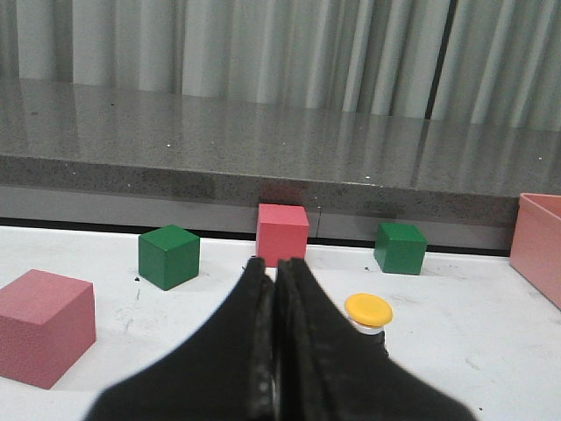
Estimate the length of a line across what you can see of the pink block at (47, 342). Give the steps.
Physical span ≈ 9.0 cm
Edges: (47, 273), (47, 388)
Span in pixels = 388 − 273 = 115 px
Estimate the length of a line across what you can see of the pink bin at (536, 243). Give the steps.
Physical span ≈ 12.3 cm
Edges: (535, 194), (535, 286)
Span in pixels = 286 − 194 = 92 px
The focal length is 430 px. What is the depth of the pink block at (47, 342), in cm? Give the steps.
Depth = focal length × physical span ÷ span in pixels = 430 × 9.0 ÷ 115 = 33.7 cm
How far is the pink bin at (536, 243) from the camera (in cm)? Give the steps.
Depth = focal length × physical span ÷ span in pixels = 430 × 12.3 ÷ 92 = 57.5 cm
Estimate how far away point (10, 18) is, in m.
1.065
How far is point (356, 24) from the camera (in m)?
1.126
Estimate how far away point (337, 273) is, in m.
0.536
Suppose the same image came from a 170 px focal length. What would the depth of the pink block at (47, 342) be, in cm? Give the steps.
Depth = focal length × physical span ÷ span in pixels = 170 × 9.0 ÷ 115 = 13.3 cm
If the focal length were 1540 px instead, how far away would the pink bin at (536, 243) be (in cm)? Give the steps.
Depth = focal length × physical span ÷ span in pixels = 1540 × 12.3 ÷ 92 = 205.9 cm
